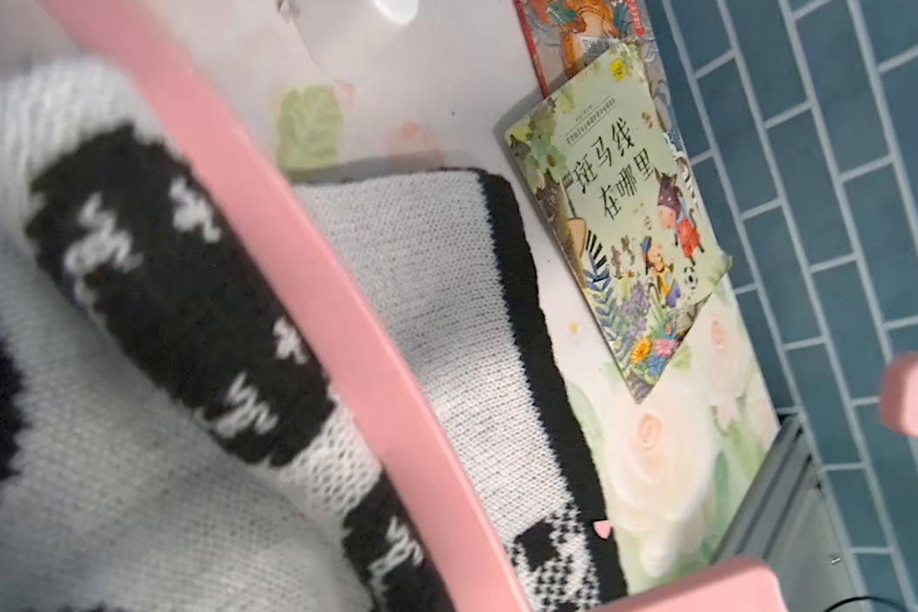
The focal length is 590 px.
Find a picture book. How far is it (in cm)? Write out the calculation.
Location: (606, 170)
Edge pixels: (566, 84), (687, 329)
Size in pixels = √((687 - 566)² + (329 - 84)²) = 273 px
Physical size ≈ 18.6 cm
Depth = focal length × physical size / size in pixels = 590 × 18.6 / 273 = 40.2 cm
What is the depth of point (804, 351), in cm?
56.6
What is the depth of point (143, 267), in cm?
10.3
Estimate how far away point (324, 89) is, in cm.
26.0
